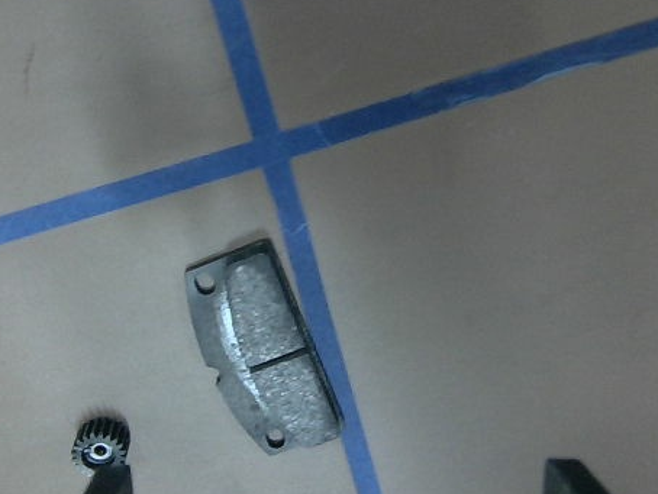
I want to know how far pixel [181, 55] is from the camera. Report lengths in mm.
225 mm
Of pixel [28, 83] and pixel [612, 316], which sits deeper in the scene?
pixel [612, 316]
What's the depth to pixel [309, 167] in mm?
245 mm
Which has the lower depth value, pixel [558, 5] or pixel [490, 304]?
pixel [558, 5]
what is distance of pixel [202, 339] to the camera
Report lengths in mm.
260 mm
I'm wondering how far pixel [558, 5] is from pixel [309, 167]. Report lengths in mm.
103 mm
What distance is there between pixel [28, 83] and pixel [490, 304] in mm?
192 mm
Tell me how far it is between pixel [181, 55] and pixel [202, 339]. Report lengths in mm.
107 mm
